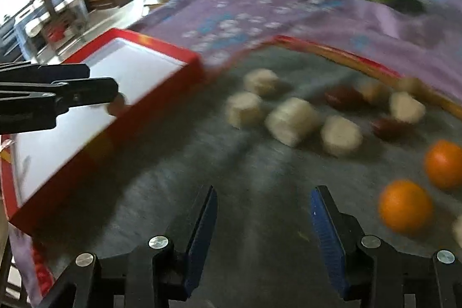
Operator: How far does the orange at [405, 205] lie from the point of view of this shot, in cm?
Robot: 12.9 centimeters
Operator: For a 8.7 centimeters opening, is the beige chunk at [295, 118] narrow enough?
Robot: yes
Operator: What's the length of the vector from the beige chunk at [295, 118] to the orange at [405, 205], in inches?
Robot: 3.8 inches
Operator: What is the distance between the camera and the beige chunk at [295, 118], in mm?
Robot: 186 millimeters
